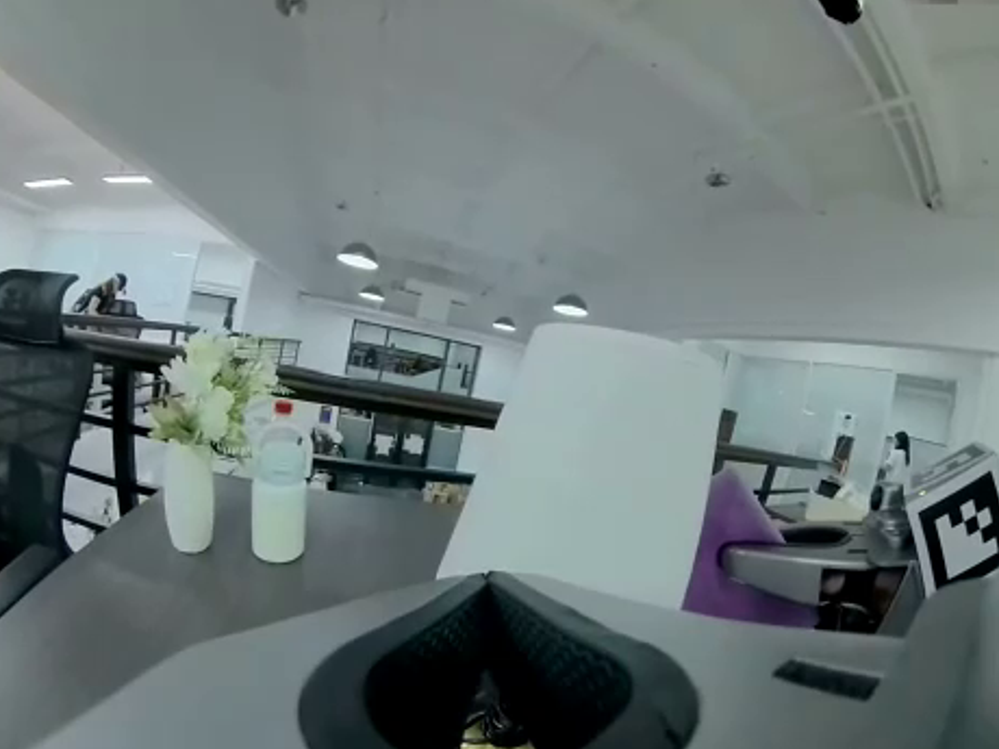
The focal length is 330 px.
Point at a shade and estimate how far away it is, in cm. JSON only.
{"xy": [593, 452], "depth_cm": 14.5}
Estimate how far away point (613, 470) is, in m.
0.143
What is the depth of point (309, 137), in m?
2.523
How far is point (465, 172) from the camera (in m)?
3.181
